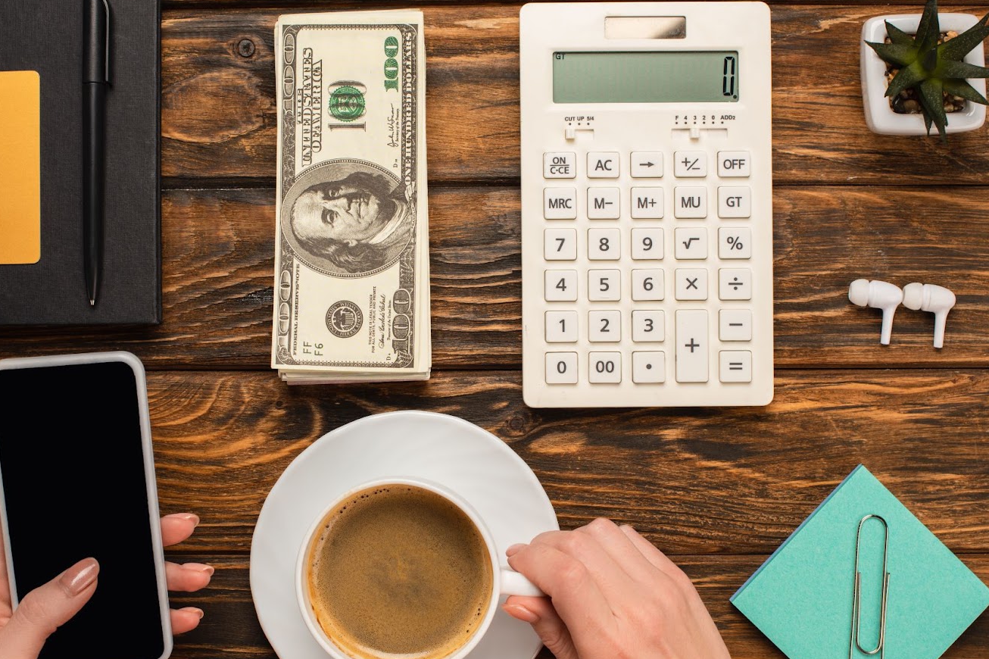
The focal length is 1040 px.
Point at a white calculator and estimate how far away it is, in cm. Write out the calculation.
Position in the image: (648, 205)
Endpoints: (644, 6), (648, 405)
Span in the image = √((648 − 644)² + (405 − 6)²) = 399 px
Real span ≈ 18.1 cm
Depth = focal length × real span / span in the image = 1040 × 18.1 / 399 = 47.2 cm
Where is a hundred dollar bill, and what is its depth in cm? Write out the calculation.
Position in the image: (352, 199)
Endpoints: (352, 14), (352, 381)
Span in the image = 381 − 14 = 367 px
Real span ≈ 16.5 cm
Depth = focal length × real span / span in the image = 1040 × 16.5 / 367 = 46.8 cm
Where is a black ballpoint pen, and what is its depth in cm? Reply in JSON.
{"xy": [93, 129], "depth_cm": 46.3}
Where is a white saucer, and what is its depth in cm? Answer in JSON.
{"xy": [382, 460], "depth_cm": 45.6}
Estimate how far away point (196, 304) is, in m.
0.483
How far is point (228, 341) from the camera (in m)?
0.483
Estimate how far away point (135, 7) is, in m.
0.473
